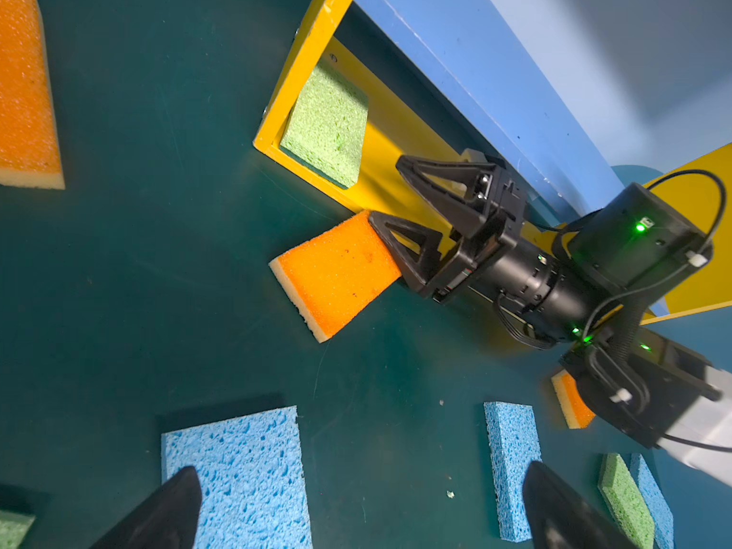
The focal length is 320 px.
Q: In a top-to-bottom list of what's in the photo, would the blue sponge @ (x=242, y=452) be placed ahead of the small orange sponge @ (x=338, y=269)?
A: no
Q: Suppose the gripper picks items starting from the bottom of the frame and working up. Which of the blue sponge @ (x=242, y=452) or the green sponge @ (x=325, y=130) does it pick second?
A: the green sponge
